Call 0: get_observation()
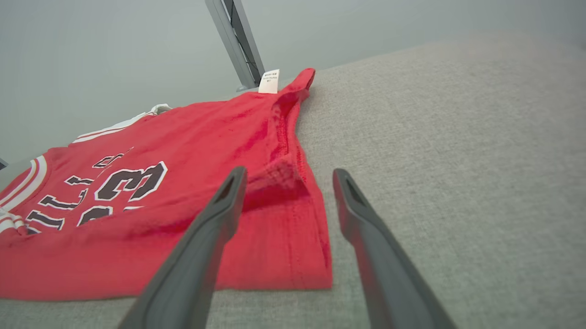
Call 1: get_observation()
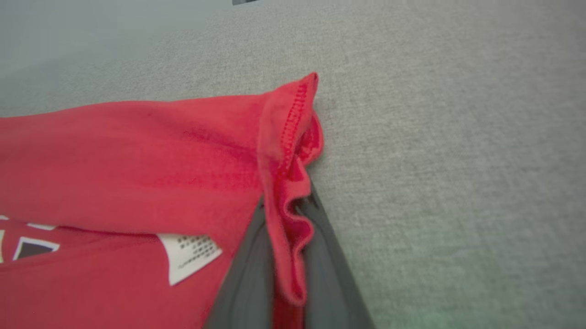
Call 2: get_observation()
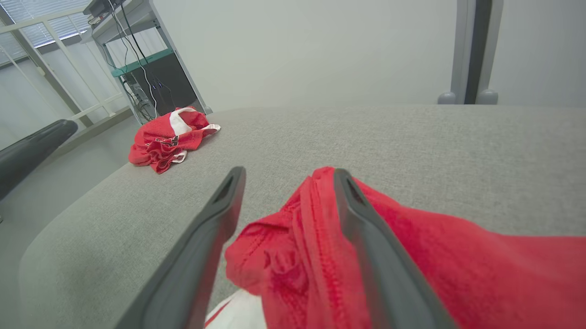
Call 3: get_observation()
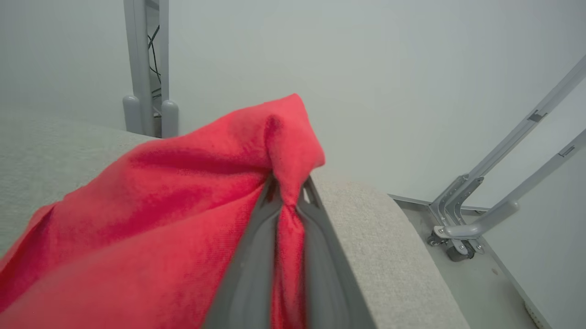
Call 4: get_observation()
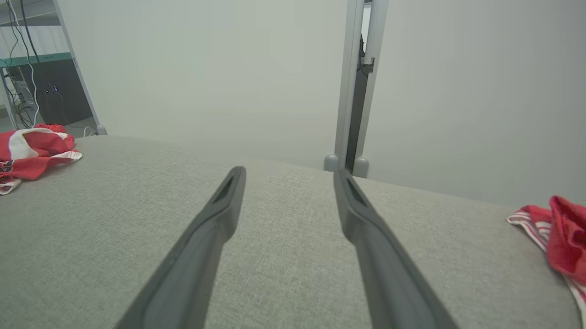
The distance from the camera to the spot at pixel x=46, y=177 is 11.7 inches.
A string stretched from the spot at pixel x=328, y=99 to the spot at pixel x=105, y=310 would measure 22.8 inches.
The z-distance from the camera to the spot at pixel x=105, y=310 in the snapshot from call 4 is 5.7 inches.
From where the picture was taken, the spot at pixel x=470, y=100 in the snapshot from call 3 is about 23.1 inches away.
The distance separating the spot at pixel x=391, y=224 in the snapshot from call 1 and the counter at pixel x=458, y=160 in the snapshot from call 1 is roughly 1.7 inches.
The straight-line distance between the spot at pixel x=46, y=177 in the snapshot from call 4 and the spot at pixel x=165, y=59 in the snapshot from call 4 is 22.3 inches.
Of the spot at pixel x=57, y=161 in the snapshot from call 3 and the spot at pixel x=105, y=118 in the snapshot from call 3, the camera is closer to the spot at pixel x=57, y=161 in the snapshot from call 3.
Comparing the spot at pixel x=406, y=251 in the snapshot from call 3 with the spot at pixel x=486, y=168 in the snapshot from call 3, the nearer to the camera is the spot at pixel x=406, y=251 in the snapshot from call 3.
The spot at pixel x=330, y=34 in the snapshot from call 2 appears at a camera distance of 24.3 inches.
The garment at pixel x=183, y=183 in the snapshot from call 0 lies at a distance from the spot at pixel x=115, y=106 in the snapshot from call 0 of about 27.7 inches.
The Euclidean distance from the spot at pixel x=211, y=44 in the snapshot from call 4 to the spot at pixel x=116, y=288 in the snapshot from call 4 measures 26.5 inches.
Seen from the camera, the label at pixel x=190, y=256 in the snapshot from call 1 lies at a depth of 3.6 inches.
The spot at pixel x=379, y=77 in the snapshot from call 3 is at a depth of 21.1 inches.
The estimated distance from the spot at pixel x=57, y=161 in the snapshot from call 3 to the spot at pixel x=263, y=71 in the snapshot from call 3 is 16.6 inches.
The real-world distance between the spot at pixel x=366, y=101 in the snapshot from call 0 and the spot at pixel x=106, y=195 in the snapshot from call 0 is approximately 10.6 inches.
